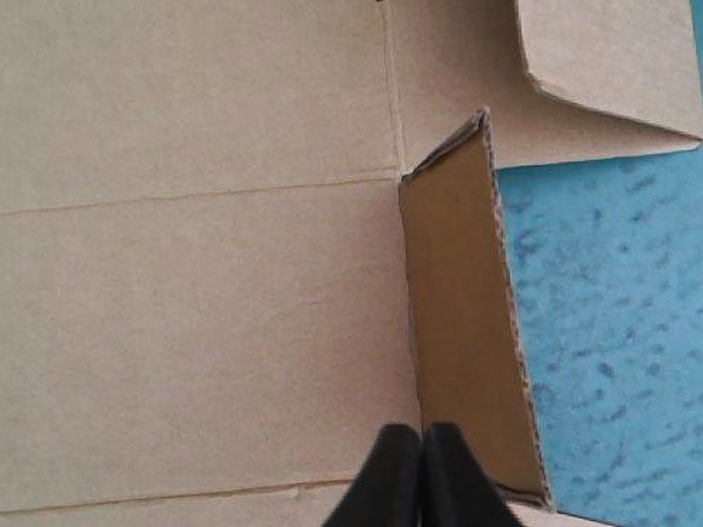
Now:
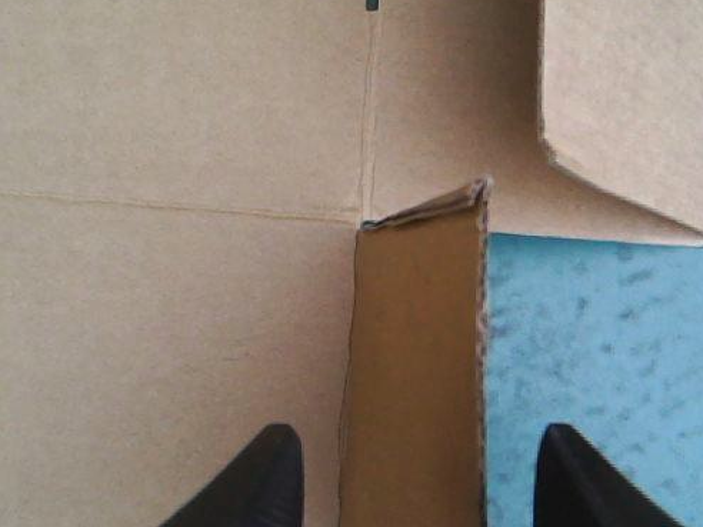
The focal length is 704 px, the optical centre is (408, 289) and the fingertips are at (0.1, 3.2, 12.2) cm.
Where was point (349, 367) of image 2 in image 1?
[410, 296]
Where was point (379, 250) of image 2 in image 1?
[417, 192]
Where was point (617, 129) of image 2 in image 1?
[593, 57]
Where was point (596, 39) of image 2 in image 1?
out of view
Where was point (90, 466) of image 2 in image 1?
[220, 400]
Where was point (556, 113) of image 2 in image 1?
[536, 52]
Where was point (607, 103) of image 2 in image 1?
[581, 37]
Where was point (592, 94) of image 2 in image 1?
[565, 32]
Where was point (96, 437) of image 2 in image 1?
[221, 378]
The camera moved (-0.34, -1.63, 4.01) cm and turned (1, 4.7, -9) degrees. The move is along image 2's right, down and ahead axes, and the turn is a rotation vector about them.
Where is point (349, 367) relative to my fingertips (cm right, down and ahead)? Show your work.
In image 1: (410, 296)
Lens distortion: small
Corrected for the turn = (410, 296) rotated by (-1, -4.7, 9) degrees = (350, 304)
Parallax in y = 304 − 367 = -63 px
Pixels from centre = 304 − 289 = 15 px
Depth = (focal length × move down − pixels from centre × move ahead) ÷ parallax = (704 × (-1.63) − 15 × 4.01) ÷ (-63) = (-1147.52 − 60.15) ÷ (-63) = -1207.67 ÷ (-63) = 19.2 cm
Right of the camera = (x − centre x) × depth ÷ focal length = (349 − 408) × 19.2 ÷ 704 = -1.6 cm
Down from the camera = (y − centre y) × depth ÷ focal length = (367 − 289) × 19.2 ÷ 704 = 2.1 cm
From the fingertips = (right, down, depth) − fingertips = (-1.6, 2.1, 19.2) − (0.1, 3.2, 12.2) = (-1.7, -1.1, 7.0) cm
Would closing now pinch that exact spot? no
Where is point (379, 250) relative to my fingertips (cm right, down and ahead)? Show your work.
In image 1: (417, 192)
Lens distortion: small
Corrected for the turn = (417, 192) rotated by (-1, -4.7, 9) degrees = (374, 202)
Parallax in y = 202 − 250 = -48 px
Pixels from centre = 202 − 289 = -87 px
Depth = (focal length × move down − pixels from centre × move ahead) ÷ parallax = (704 × (-1.63) − (-87) × 4.01) ÷ (-48) = (-1147.52 − (-348.87)) ÷ (-48) = -798.65 ÷ (-48) = 16.6 cm
Right of the camera = (x − centre x) × depth ÷ focal length = (379 − 408) × 16.6 ÷ 704 = -0.7 cm
Down from the camera = (y − centre y) × depth ÷ focal length = (250 − 289) × 16.6 ÷ 704 = -0.9 cm
From the fingertips = (right, down, depth) − fingertips = (-0.7, -0.9, 16.6) − (0.1, 3.2, 12.2) = (-0.8, -4.1, 4.4) cm
Would closing now pinch that exact spot? no
